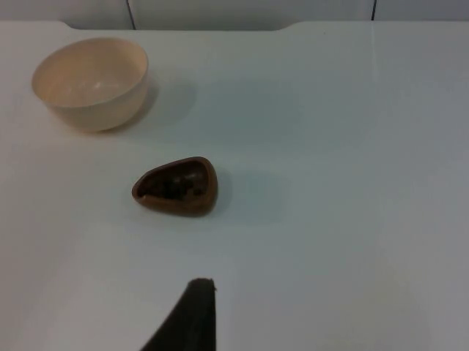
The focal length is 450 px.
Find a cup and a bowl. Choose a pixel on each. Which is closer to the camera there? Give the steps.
Cup: pixel (176, 187), depth ≈ 49.8 cm
Bowl: pixel (91, 83), depth ≈ 62.6 cm
Comparison: 49.8 < 62.6
Answer: cup
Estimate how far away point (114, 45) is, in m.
0.604
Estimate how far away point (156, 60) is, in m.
0.685
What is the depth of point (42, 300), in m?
0.436
